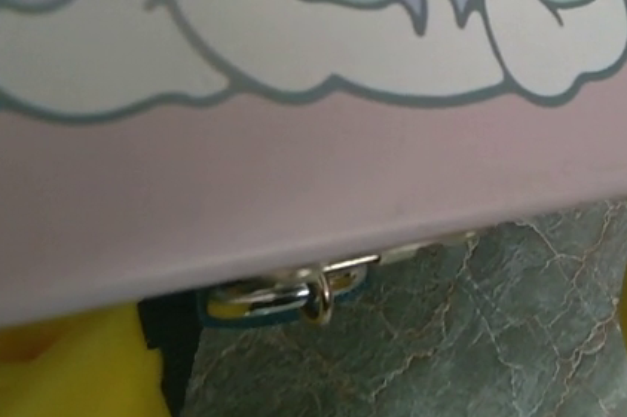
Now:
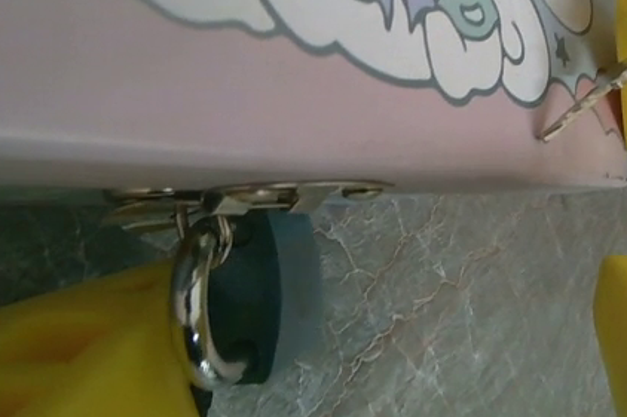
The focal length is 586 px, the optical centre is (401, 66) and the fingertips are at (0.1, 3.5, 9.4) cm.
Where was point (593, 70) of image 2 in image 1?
out of view
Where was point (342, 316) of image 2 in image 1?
[550, 308]
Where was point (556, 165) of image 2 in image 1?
out of view
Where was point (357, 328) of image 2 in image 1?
[570, 319]
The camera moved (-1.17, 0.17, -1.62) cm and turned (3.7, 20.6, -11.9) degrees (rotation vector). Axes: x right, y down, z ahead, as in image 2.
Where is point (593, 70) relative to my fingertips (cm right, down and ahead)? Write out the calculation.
Match in image 1: out of view, so can't triangulate
Depth by eye: about 10.7 cm
Right of the camera = (x - centre x) * depth / focal length = (593 - 401) * 10.7 / 586 = 3.5 cm
Down from the camera = (y - centre y) * depth / focal length = (70 - 66) * 10.7 / 586 = 0.1 cm
Offset = (right, down, depth) - fingertips = (3.5, 0.1, 10.7) - (0.1, 3.5, 9.4) = (3.4, -3.4, 1.3) cm
Between the fingers? no
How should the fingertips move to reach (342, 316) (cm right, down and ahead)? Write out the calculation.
Match in image 1: (550, 308)
Lens distortion: small
Corrected for the turn = (550, 308) rotated by (-3.7, -20.6, 11.9) degrees = (281, 355)
Disparity in x = 281 - 342 = -61 px
Pixels from centre = 281 - 401 = -120 px
Depth = (focal length * move right - pixels from centre * move ahead) / disparity = (586 * (-1.17) - (-120) * (-1.62)) / (-61) = (-685.62 - 194.4) / (-61) = -880.02 / (-61) = 14.4 cm
Right of the camera = (x - centre x) * depth / focal length = (342 - 401) * 14.4 / 586 = -1.4 cm
Down from the camera = (y - centre y) * depth / focal length = (316 - 66) * 14.4 / 586 = 6.1 cm
Offset = (right, down, depth) - fingertips = (-1.4, 6.1, 14.4) - (0.1, 3.5, 9.4) = (-1.5, 2.6, 5.0) cm
Between the fingers? no
